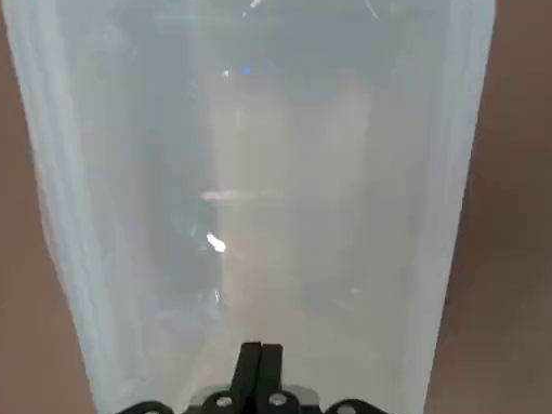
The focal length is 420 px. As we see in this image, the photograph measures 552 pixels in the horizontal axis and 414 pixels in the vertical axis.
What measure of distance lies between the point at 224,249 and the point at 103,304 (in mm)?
91

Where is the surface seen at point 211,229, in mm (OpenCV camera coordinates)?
(-40, 14, 264)

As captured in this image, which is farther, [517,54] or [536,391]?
[536,391]

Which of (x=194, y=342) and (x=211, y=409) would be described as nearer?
(x=211, y=409)

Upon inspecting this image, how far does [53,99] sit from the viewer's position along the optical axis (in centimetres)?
24.4

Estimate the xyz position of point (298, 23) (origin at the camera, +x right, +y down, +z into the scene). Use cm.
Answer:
(1.2, -9.7, 22.3)

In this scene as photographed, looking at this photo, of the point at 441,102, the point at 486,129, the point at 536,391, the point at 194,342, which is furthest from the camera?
the point at 536,391

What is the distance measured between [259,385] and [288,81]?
16.8cm

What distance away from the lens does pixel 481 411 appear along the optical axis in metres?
0.361

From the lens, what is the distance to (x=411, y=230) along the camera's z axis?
0.270 meters

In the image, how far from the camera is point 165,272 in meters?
0.275

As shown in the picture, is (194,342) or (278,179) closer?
(278,179)

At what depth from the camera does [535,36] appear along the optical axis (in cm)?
24.4

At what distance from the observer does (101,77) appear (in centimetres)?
23.5

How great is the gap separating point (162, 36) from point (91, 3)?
0.131 feet

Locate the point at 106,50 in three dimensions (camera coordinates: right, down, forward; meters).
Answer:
(-0.092, -0.085, 0.229)

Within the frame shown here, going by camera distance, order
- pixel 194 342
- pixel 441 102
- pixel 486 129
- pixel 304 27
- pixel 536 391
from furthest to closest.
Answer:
pixel 536 391
pixel 194 342
pixel 486 129
pixel 441 102
pixel 304 27

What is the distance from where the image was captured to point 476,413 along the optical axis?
1.187ft

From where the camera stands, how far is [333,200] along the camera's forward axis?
259mm

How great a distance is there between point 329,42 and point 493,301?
9.08 inches

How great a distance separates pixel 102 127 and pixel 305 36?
12.6 centimetres

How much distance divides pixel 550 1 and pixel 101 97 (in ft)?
0.860

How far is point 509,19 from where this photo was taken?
240mm
